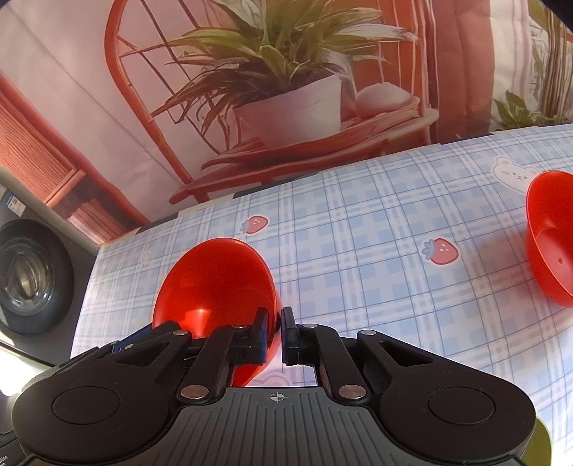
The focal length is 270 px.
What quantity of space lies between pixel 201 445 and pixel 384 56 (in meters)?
0.375

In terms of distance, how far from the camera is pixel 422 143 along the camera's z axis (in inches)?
14.02

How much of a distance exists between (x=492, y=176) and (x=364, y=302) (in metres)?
0.184

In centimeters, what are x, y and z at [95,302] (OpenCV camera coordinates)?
(-26.7, 7.8, 32.6)

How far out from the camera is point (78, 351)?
28.9 centimetres

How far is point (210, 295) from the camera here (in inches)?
7.59

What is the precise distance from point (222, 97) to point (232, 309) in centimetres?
25.8

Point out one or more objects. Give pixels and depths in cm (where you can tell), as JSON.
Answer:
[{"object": "table", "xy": [376, 222], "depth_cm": 22.1}, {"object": "washing machine door", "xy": [29, 276]}]

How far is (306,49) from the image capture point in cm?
24.2

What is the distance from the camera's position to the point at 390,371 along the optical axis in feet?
0.204

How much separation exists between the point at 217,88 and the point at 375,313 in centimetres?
29.9

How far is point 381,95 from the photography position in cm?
29.6

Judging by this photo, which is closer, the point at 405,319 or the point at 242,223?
the point at 405,319

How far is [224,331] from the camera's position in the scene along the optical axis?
0.096m

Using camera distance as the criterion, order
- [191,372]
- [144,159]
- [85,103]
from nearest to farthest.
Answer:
[191,372]
[85,103]
[144,159]

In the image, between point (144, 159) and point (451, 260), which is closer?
point (451, 260)

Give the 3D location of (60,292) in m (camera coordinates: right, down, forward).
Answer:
(-0.922, 0.182, 0.863)

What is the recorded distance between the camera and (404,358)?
0.235 feet
